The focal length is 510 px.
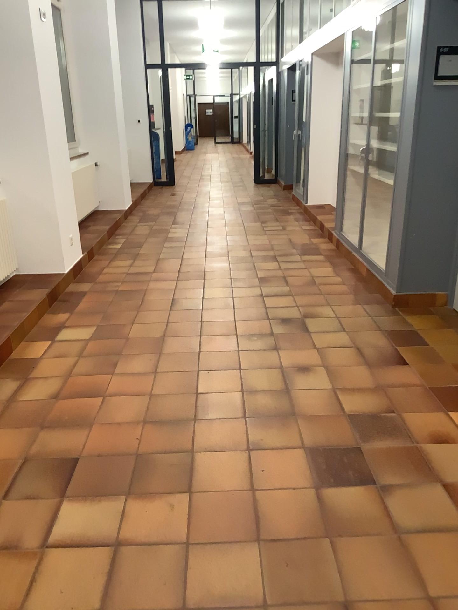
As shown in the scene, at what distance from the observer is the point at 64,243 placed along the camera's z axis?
4.49 meters

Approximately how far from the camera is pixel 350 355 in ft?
10.2

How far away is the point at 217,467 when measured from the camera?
2.15 m

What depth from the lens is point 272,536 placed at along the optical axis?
1790 mm

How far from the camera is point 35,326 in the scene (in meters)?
3.63

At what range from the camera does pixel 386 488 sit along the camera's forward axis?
6.56 feet

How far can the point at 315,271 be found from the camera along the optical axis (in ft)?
15.3

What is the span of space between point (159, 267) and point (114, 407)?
2.45 metres

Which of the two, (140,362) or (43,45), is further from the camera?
(43,45)

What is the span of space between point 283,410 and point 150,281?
2.31 meters

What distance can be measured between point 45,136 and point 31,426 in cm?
263

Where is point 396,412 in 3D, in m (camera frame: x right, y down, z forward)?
(0.83, 0.56, 2.51)

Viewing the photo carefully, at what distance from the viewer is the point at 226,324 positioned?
11.8 feet

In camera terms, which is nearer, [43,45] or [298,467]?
[298,467]

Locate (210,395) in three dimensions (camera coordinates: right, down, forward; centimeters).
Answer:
(-10, 52, 271)

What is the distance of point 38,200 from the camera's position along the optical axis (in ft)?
14.0

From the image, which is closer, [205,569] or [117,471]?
[205,569]

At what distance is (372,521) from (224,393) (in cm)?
108

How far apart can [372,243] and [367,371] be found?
6.05 feet

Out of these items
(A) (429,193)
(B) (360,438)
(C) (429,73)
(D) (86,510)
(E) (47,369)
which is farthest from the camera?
(A) (429,193)

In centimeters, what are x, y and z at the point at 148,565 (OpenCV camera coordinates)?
(-27, 89, 169)

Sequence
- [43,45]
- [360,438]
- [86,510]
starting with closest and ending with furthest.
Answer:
[86,510]
[360,438]
[43,45]

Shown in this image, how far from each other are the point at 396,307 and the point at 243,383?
1.57 metres
